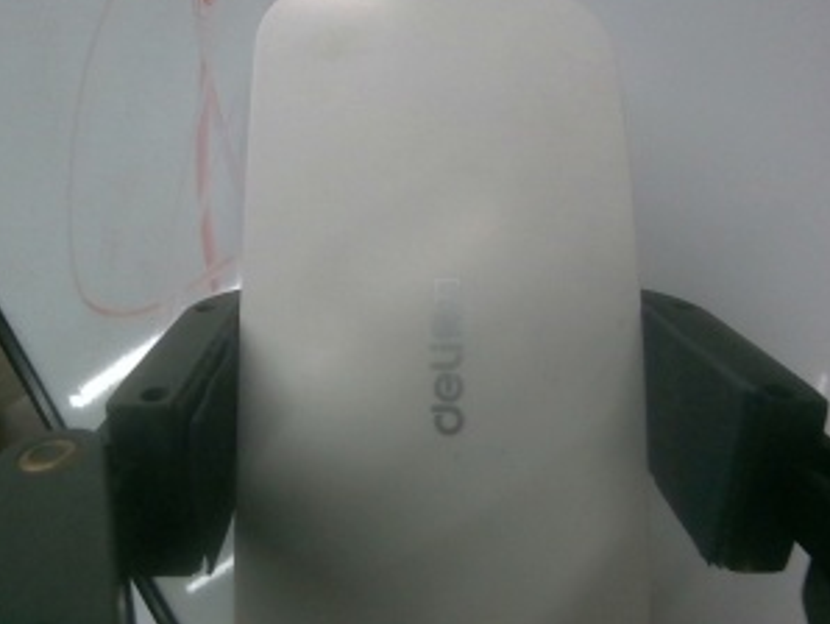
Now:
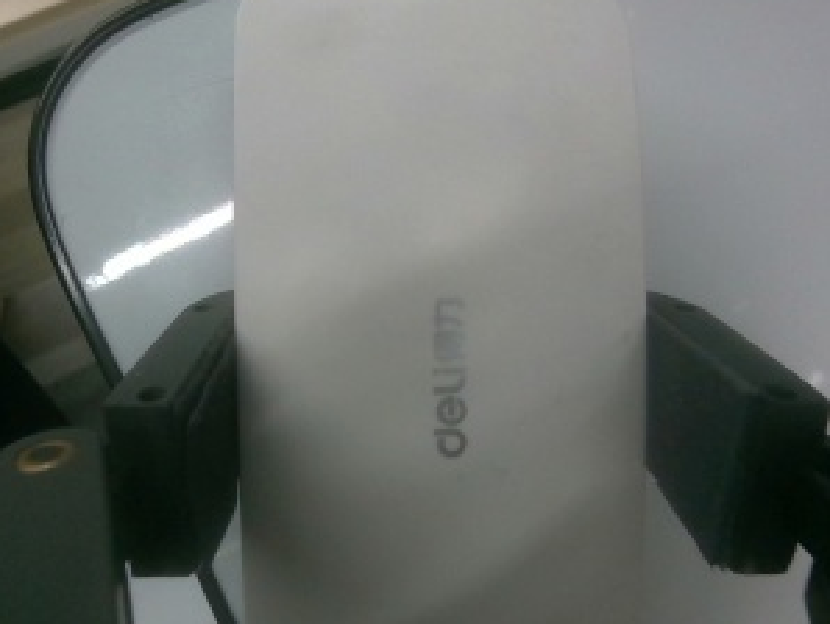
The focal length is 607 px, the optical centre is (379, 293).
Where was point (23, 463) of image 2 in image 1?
on the gripper
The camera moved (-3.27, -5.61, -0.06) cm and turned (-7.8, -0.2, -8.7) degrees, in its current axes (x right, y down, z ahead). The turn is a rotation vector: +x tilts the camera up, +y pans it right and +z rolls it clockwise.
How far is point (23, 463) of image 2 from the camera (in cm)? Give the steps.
In image 1: it moves with the camera, so can't triangulate
Depth by eye ≈ 6.4 cm
